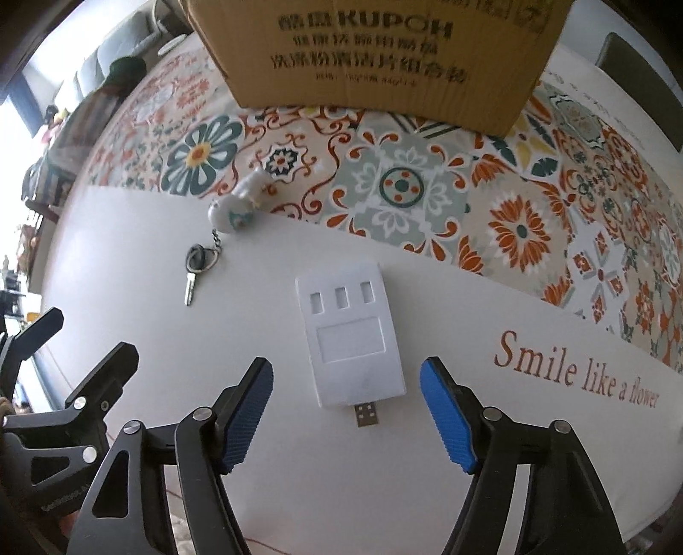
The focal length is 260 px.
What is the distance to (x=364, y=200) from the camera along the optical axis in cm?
16.5

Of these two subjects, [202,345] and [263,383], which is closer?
[263,383]

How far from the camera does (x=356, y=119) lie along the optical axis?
17.6 centimetres

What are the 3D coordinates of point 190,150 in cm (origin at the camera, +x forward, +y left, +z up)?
(19.2, 14.8, 13.7)

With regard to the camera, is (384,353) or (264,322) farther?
(264,322)

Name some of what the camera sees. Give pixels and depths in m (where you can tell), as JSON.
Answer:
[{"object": "key", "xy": [191, 287], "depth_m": 0.169}, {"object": "bench", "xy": [128, 265], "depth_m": 0.183}, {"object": "brown cardboard box", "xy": [376, 51]}, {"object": "plain white USB hub", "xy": [351, 337], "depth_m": 0.138}]

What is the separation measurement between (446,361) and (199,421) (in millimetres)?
133

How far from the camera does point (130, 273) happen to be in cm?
18.1

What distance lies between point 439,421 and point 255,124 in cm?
25.1

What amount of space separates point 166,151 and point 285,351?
9.58 inches

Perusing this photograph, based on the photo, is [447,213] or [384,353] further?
[447,213]

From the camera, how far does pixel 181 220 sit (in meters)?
0.181

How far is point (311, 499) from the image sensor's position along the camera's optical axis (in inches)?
5.55

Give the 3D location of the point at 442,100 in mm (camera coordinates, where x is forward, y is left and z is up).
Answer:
(142, -69, 139)

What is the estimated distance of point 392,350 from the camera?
0.443 feet

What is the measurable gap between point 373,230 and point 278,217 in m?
0.065

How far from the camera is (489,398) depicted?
0.458ft

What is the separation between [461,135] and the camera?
0.544 feet
